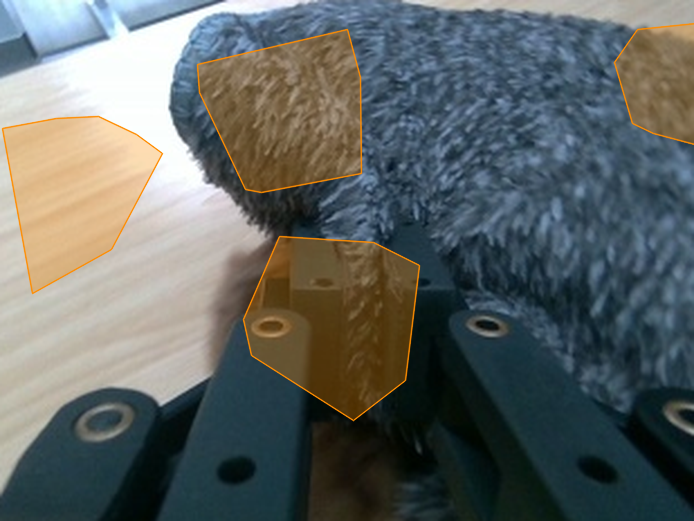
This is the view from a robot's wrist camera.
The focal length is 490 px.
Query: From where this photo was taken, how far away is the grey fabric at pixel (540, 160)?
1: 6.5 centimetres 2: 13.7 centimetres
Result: 2: 13.7 centimetres
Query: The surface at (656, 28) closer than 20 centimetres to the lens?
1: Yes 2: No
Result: 2: No
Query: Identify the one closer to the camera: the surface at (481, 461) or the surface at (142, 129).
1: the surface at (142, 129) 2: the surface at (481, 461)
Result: 2: the surface at (481, 461)
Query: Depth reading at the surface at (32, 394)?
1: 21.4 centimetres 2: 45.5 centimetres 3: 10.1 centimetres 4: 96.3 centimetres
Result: 1: 21.4 centimetres
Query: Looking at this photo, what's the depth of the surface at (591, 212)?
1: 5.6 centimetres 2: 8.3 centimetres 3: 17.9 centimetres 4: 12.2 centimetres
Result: 4: 12.2 centimetres
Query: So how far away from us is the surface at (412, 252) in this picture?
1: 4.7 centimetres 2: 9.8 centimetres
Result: 2: 9.8 centimetres
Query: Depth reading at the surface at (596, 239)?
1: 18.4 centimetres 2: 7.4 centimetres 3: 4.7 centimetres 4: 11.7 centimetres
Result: 4: 11.7 centimetres
